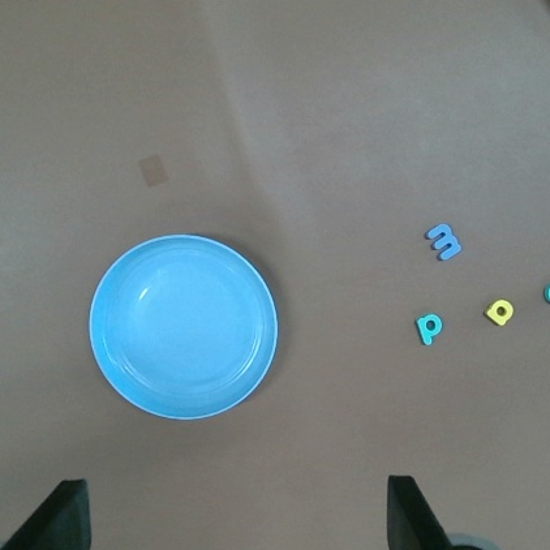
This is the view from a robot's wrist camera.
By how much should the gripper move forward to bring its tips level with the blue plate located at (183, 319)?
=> 38.6 centimetres
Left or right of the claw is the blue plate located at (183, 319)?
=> left
